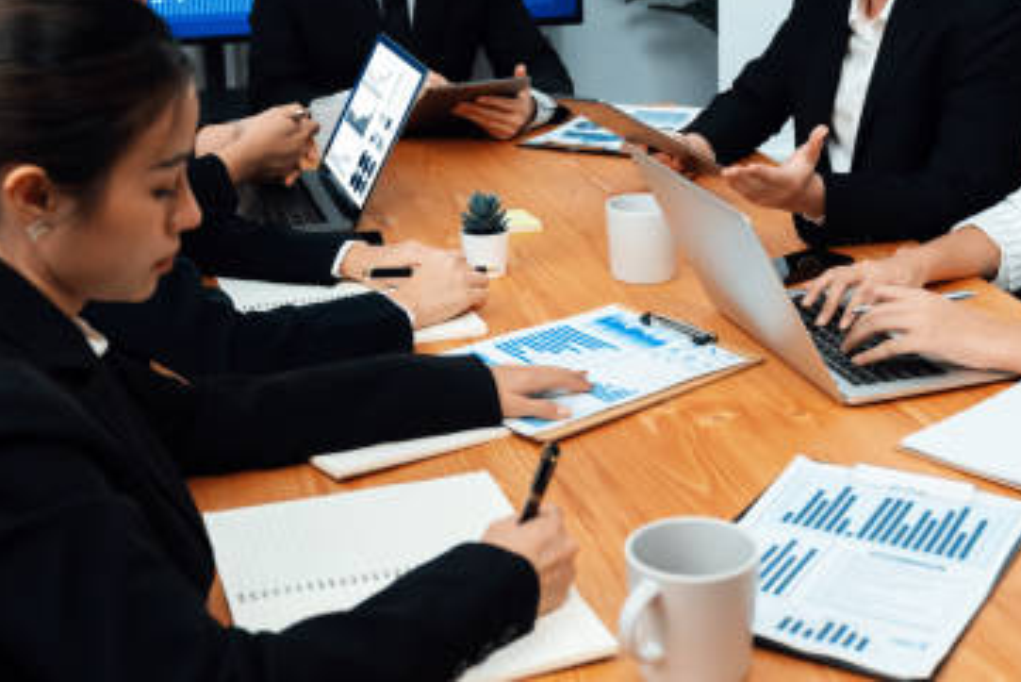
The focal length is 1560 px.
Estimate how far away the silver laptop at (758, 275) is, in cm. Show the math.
Opposite edges: (628, 147), (997, 381)
Actual size ≈ 43.7 cm
Size in the image = √((997 − 628)² + (381 − 147)²) = 437 px
Distance from the camera = focal length × actual size / size in the image = 1560 × 43.7 / 437 = 156.0 cm
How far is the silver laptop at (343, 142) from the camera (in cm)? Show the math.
Opposite edges: (421, 63), (293, 228)
Actual size ≈ 30.1 cm
Size in the image = √((421 − 293)² + (228 − 63)²) = 209 px
Distance from the camera = focal length × actual size / size in the image = 1560 × 30.1 / 209 = 224.7 cm
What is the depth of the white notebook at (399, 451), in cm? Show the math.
Opposite edges: (318, 471), (508, 435)
Actual size ≈ 17.6 cm
Size in the image = √((508 − 318)² + (471 − 435)²) = 193 px
Distance from the camera = focal length × actual size / size in the image = 1560 × 17.6 / 193 = 142.3 cm
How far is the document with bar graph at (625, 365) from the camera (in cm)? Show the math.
Opposite edges: (512, 432), (737, 352)
Actual size ≈ 25.0 cm
Size in the image = √((737 − 512)² + (432 − 352)²) = 239 px
Distance from the camera = focal length × actual size / size in the image = 1560 × 25.0 / 239 = 163.2 cm
